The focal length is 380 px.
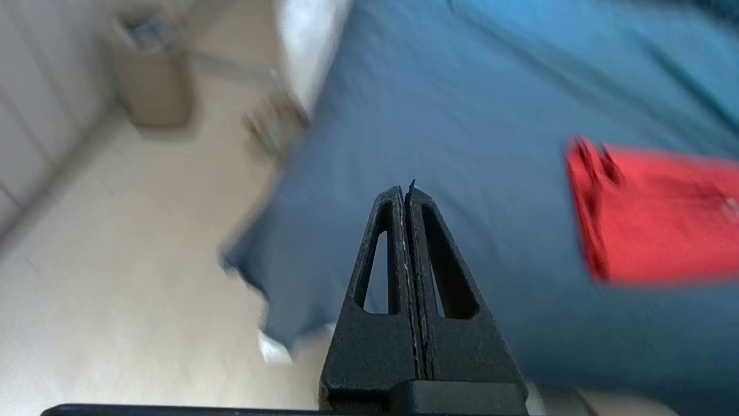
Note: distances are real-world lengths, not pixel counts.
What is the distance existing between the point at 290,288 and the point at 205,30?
4.977 feet

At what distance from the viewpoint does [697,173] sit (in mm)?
496

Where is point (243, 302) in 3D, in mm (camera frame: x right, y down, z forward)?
(-331, 235, 1003)

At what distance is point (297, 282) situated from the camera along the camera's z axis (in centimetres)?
44.0

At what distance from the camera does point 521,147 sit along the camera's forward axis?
1.589 feet

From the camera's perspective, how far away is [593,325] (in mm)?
408

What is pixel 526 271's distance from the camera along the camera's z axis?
0.412m

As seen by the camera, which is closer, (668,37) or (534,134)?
(534,134)

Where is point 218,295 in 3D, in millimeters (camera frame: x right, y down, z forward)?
(-396, 216, 1003)

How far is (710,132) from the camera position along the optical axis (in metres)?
0.593

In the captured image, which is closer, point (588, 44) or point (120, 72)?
point (588, 44)

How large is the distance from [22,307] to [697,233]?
132.2cm

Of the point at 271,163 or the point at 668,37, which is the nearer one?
the point at 668,37

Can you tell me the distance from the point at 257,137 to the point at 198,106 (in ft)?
0.812

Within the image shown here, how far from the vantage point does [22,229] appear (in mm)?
1012

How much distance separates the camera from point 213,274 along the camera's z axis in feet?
3.380

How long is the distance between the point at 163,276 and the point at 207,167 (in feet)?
1.210

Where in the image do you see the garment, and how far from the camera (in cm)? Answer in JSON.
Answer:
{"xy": [653, 213], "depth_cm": 43.7}
